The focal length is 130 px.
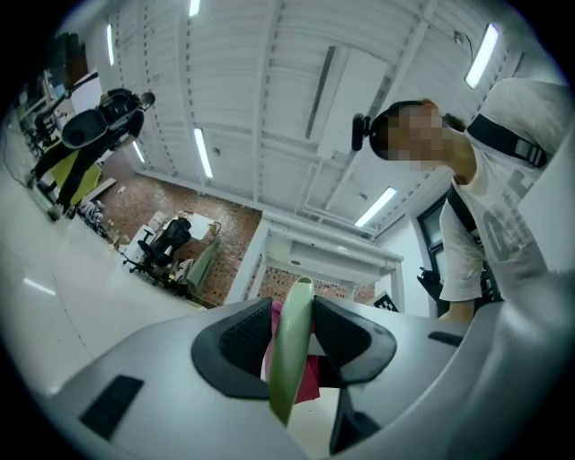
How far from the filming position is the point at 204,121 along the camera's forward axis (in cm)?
214.2

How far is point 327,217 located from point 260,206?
5.756 ft

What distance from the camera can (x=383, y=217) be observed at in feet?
10.257

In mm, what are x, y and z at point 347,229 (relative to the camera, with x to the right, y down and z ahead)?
(1490, -20, 3590)

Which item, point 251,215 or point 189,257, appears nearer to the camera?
point 189,257

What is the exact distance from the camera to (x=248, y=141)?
242.5 centimetres

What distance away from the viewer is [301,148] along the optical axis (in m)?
2.339

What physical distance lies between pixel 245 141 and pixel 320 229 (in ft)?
9.174

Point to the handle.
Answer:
(290, 355)

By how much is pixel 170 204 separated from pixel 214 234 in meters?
1.960

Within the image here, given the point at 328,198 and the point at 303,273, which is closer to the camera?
the point at 303,273

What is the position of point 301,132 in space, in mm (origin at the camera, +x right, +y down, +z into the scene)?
(147, -1724, 2087)

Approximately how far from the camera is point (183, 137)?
8.179ft

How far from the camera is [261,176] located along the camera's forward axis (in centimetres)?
310.8

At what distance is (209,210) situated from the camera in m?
3.110

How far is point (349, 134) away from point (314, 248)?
1932 millimetres

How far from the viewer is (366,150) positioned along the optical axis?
2.043m

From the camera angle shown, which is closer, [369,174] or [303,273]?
[303,273]
